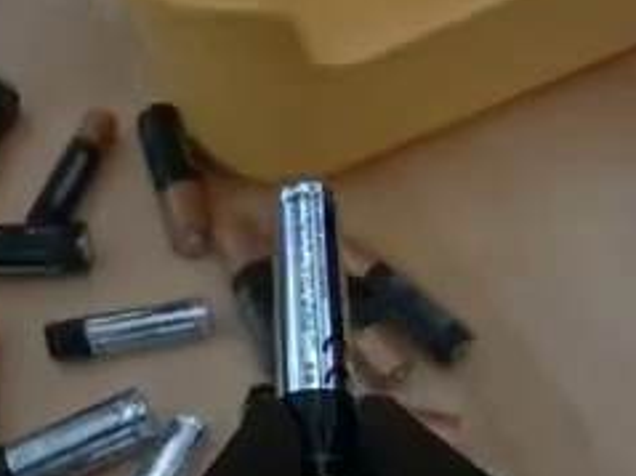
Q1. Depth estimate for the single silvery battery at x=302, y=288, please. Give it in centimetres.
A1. 11.6

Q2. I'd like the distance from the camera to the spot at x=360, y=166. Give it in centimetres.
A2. 25.0

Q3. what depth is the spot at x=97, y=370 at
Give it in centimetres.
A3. 21.7

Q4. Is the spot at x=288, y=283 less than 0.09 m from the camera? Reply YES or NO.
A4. NO.

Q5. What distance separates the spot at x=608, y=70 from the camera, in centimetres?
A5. 26.5

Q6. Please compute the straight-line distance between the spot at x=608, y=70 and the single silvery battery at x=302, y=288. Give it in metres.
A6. 0.181

